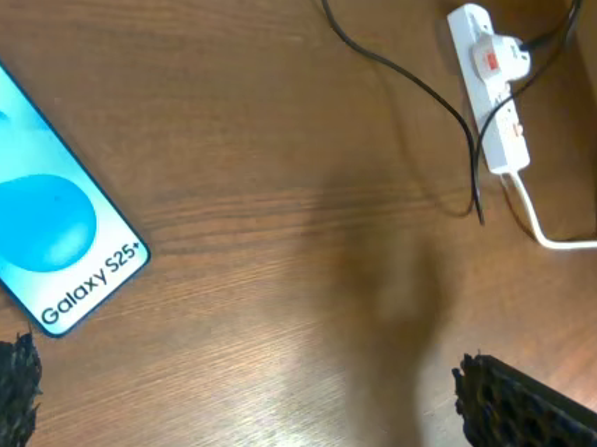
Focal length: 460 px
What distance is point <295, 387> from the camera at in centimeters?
33.2cm

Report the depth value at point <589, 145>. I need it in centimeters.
77.2cm

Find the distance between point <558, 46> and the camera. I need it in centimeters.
78.5cm

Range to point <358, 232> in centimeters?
40.4cm

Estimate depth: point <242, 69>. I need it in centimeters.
36.0cm

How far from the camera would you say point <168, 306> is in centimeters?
28.4cm

